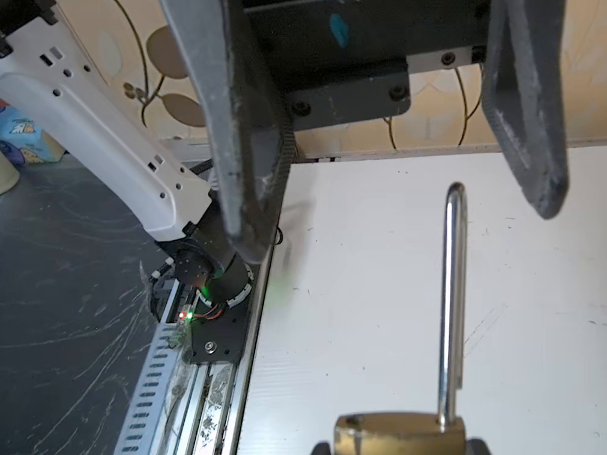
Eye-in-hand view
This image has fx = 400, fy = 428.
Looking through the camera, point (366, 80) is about 15.7 centimetres away.
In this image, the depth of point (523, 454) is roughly 37.9 centimetres.
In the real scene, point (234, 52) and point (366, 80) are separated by 5.9 centimetres, point to point.
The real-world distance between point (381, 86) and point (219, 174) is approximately 8.1 centimetres.
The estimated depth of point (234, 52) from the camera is 11.8 centimetres.
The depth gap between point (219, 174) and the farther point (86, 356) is 47.0 centimetres.
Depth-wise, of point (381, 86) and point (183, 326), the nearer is point (381, 86).
